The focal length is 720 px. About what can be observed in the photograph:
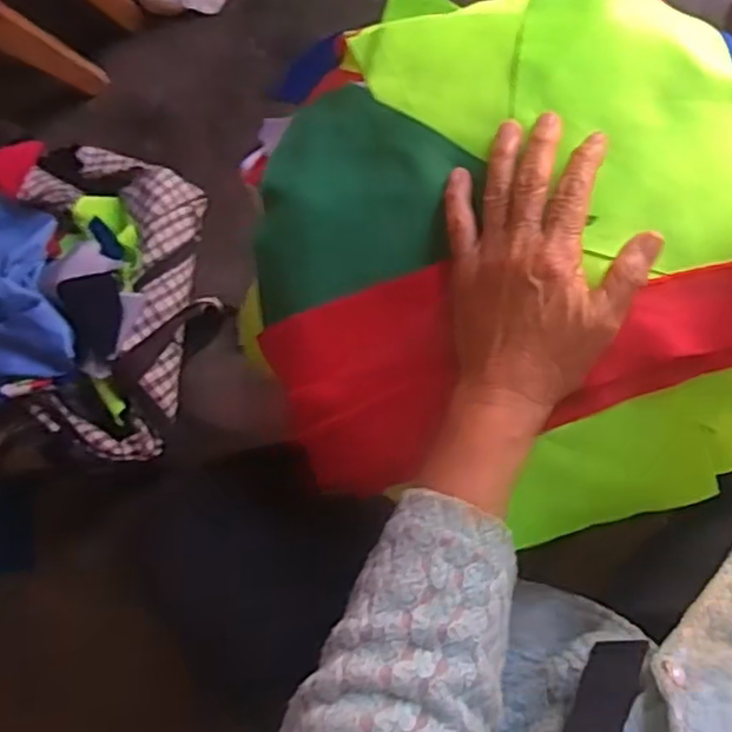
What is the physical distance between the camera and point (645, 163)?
38.2 centimetres

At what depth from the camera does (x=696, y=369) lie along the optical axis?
38.1 cm

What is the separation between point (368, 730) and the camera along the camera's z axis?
0.321 meters

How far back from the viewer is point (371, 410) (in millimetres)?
438

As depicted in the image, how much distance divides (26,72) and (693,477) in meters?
0.952

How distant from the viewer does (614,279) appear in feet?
1.162

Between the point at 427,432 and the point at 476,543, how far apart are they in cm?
9.5

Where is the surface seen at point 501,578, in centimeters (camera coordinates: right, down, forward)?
(7.2, 10.6, 36.1)

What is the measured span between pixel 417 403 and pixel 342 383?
0.047m

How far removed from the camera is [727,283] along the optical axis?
14.71 inches

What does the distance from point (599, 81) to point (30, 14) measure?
80.6 centimetres

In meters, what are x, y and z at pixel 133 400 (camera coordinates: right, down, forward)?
(-0.263, 0.037, 0.951)

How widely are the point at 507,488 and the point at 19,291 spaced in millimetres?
786

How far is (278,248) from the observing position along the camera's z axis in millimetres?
481

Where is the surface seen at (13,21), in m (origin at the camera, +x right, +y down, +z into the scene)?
(-0.387, -0.400, 0.910)

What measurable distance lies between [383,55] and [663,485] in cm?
31.7

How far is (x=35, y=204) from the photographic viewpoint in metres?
0.987

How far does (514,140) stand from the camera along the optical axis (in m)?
0.400
